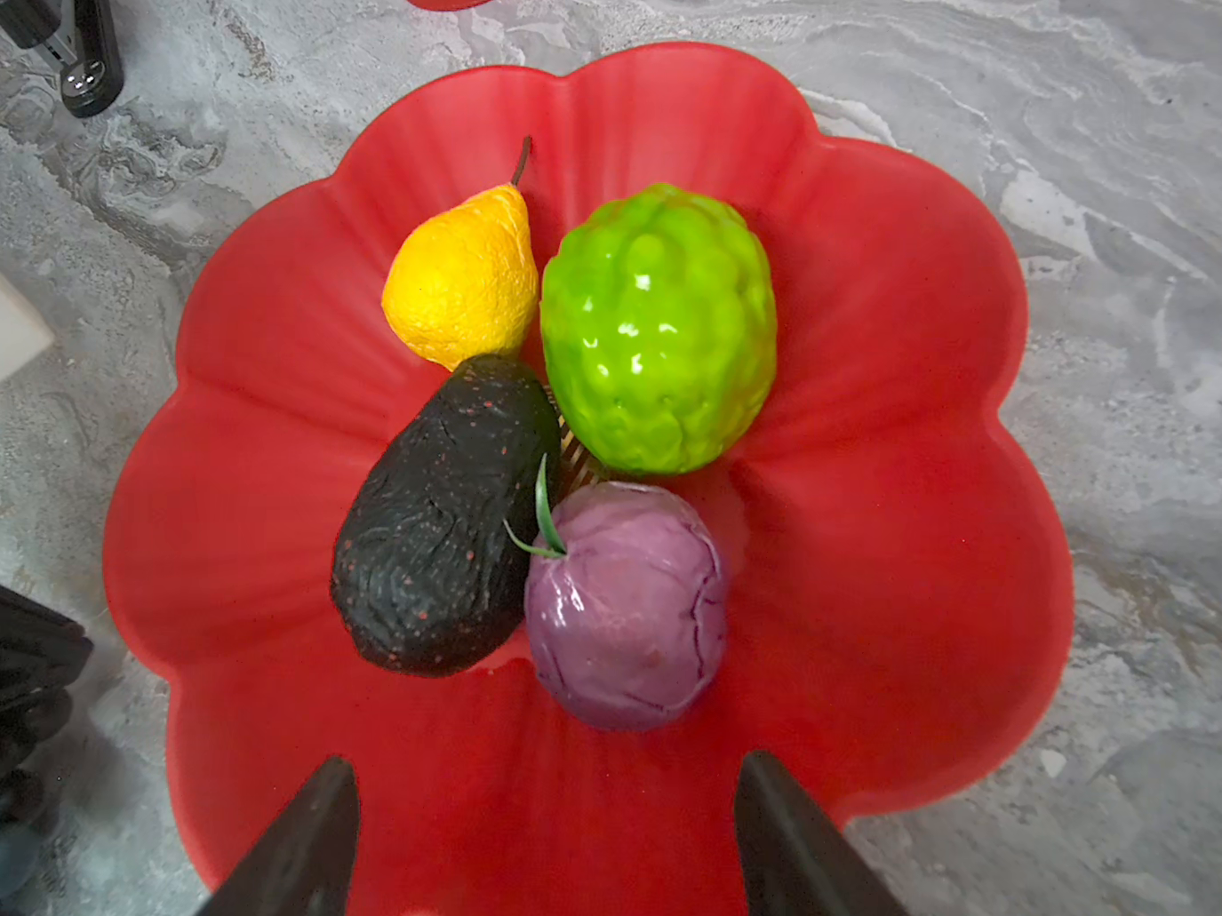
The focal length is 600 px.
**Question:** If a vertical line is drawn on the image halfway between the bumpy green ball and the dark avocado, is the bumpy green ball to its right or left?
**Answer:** right

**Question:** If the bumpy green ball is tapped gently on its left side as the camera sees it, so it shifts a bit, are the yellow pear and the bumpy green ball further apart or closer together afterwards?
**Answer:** further apart

